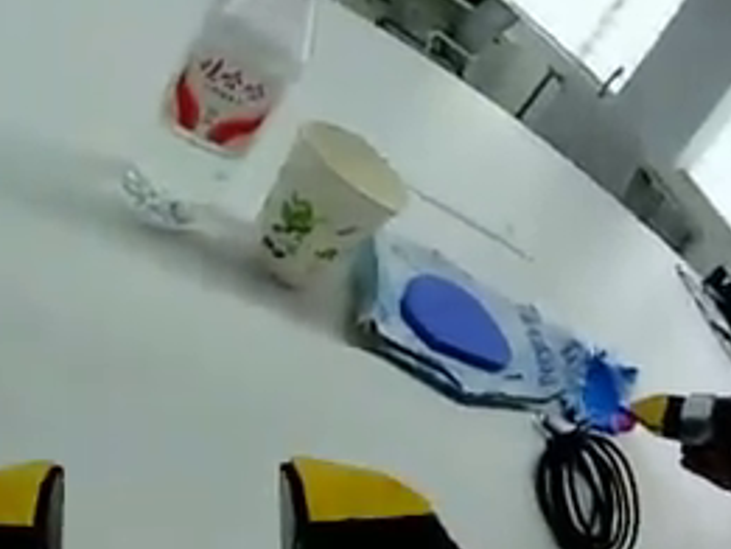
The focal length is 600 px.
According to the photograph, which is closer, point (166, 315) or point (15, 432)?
point (15, 432)

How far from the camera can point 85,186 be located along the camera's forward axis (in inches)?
11.57

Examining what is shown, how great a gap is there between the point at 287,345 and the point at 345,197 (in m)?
0.09

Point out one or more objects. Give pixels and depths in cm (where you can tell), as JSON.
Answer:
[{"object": "blue lid", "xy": [466, 326], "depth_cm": 43.5}, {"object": "paper cup", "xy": [323, 200], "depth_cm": 31.2}, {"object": "red label", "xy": [233, 74], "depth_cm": 25.6}, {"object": "coiled black cable", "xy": [586, 497]}]

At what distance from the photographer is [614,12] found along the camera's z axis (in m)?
3.32

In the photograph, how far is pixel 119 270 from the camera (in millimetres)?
274

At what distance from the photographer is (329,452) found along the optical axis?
0.947 feet

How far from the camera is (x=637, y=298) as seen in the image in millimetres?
916

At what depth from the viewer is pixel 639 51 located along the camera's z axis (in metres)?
3.12

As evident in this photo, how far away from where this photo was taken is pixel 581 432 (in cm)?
44.4

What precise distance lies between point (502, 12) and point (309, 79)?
2768mm

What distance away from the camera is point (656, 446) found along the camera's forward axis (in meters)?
0.59

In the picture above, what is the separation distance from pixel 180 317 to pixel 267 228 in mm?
81

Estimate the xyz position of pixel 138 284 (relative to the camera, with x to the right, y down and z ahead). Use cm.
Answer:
(-11.1, 0.6, 27.6)

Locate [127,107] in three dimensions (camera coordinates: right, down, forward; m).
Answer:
(-0.160, -0.115, 0.370)

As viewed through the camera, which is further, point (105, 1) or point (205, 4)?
point (205, 4)

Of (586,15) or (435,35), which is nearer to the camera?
(435,35)

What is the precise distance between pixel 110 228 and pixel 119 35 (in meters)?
0.24
